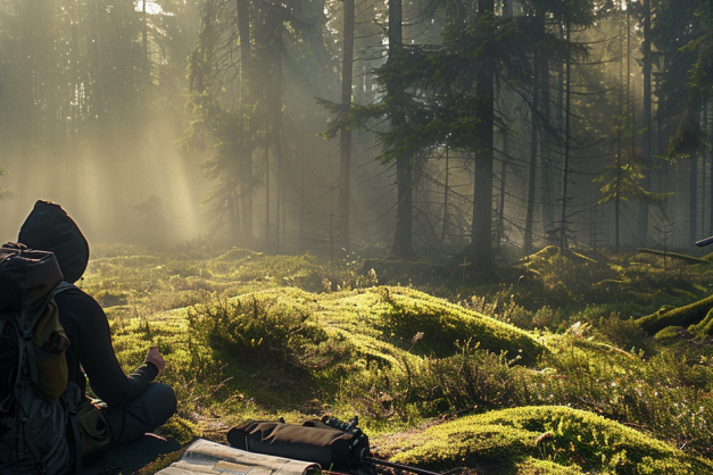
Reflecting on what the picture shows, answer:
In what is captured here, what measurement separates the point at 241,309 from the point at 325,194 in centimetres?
2643

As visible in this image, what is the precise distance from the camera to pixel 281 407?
5.27m

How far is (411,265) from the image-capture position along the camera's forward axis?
17.0 metres

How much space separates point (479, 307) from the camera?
10786 mm

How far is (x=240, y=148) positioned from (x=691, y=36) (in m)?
21.6

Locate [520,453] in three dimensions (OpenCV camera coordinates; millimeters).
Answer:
(1069, 1429, 3839)

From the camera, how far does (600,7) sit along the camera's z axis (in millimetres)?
27004

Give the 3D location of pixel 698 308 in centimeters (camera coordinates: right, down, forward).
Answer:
(547, 112, 949)

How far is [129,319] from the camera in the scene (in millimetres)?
8399

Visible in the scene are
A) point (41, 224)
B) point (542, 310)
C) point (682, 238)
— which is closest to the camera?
point (41, 224)

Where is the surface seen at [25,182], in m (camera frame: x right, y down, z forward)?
(-26.48, -4.38, 41.25)

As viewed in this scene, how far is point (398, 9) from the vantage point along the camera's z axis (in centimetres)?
1778

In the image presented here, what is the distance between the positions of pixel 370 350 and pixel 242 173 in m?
21.2

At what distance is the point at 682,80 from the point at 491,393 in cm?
2848

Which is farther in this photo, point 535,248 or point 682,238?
point 682,238

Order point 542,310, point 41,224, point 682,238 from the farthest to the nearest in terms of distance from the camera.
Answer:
1. point 682,238
2. point 542,310
3. point 41,224

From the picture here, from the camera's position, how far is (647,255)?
21.7m

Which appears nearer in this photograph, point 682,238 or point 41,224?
point 41,224

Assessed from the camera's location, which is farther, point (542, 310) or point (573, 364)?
point (542, 310)

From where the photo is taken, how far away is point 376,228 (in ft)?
113

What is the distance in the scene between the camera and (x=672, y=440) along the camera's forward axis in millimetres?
4160

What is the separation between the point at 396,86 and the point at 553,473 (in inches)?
531

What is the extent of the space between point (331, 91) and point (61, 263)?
34.6 m
